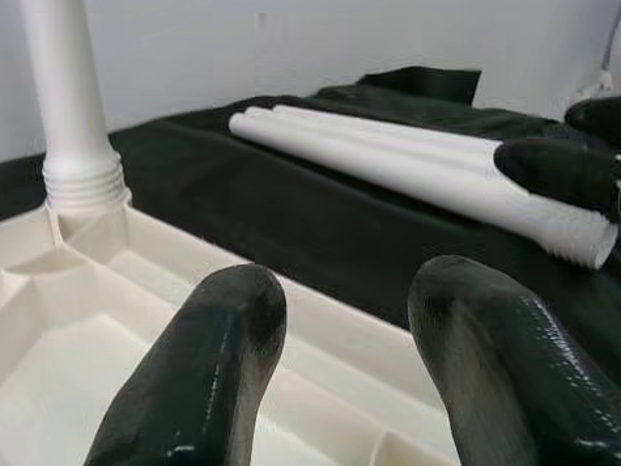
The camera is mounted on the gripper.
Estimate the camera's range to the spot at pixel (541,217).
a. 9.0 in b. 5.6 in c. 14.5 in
c. 14.5 in
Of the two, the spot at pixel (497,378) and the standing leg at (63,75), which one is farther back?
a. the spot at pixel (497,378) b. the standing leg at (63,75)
b. the standing leg at (63,75)
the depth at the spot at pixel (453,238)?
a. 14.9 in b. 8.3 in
a. 14.9 in
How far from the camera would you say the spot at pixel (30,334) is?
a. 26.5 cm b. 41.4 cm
a. 26.5 cm
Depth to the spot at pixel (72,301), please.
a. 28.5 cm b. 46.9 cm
a. 28.5 cm
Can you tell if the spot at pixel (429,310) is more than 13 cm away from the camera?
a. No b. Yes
a. No
